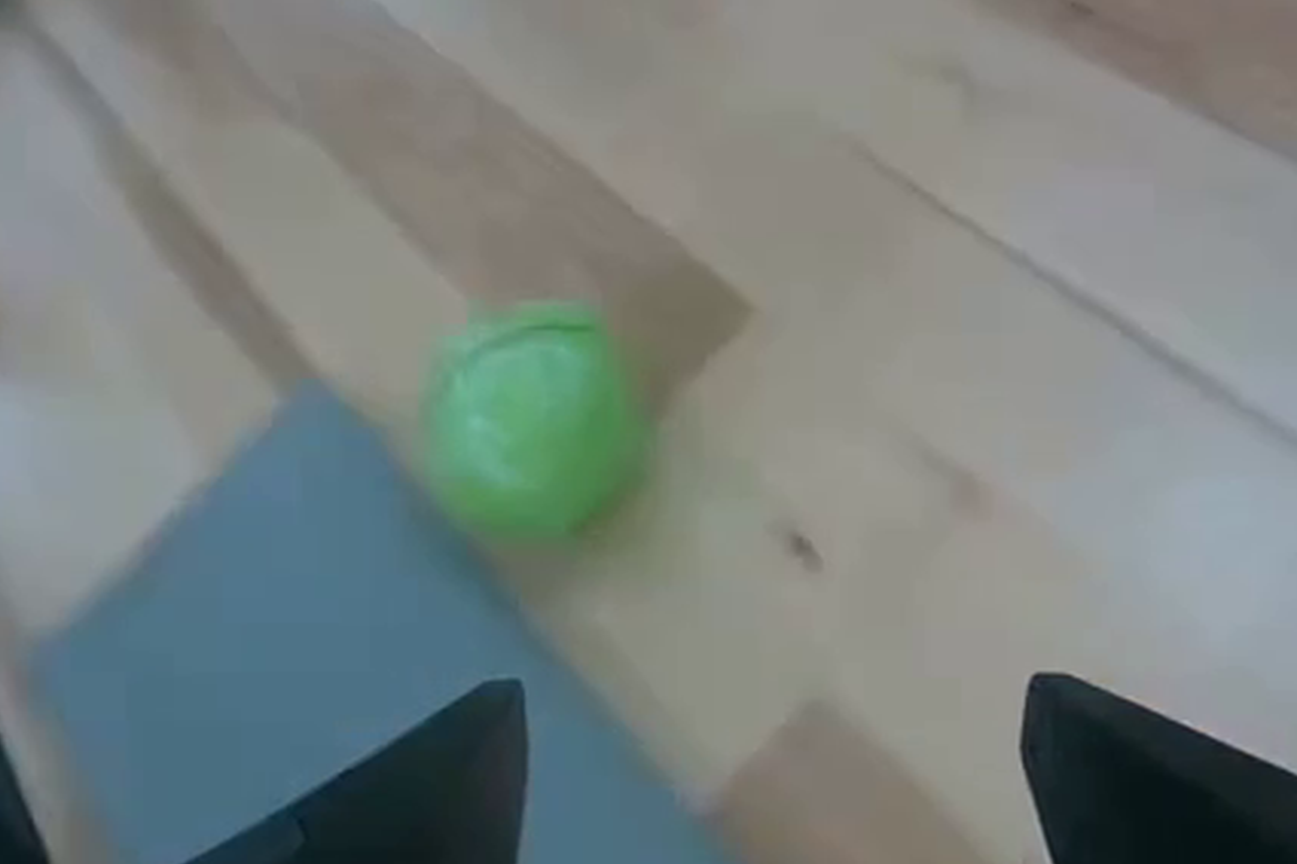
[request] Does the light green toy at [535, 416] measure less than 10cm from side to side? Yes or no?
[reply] Yes.
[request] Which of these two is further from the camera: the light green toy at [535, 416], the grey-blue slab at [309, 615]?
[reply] The grey-blue slab.
